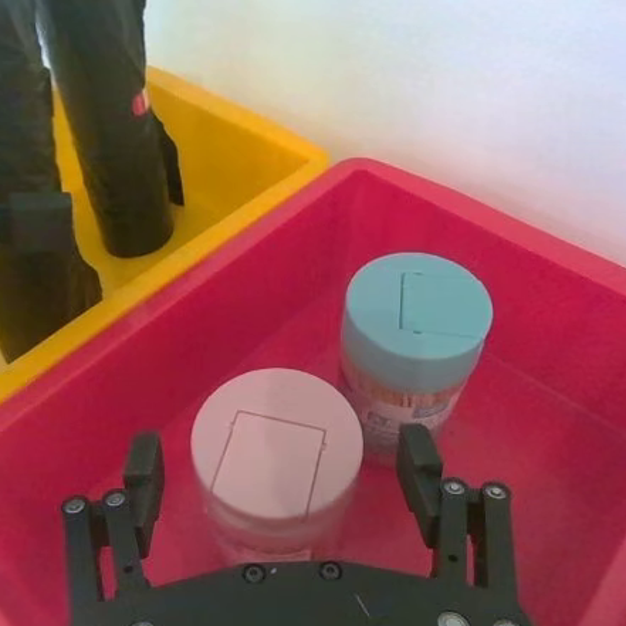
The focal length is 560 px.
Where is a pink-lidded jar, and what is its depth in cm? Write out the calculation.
Pixel: (271, 445)
Edges: (193, 464), (361, 464)
Size in the image = 361 - 193 = 168 px
Physical size ~ 4.6 cm
Depth = focal length * physical size / size in the image = 560 * 4.6 / 168 = 15.3 cm
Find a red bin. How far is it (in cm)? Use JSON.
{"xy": [598, 368], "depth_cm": 23.0}
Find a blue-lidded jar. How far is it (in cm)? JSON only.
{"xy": [415, 332], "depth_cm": 18.2}
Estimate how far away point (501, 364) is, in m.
0.265
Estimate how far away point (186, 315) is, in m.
0.223
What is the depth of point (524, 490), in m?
0.229
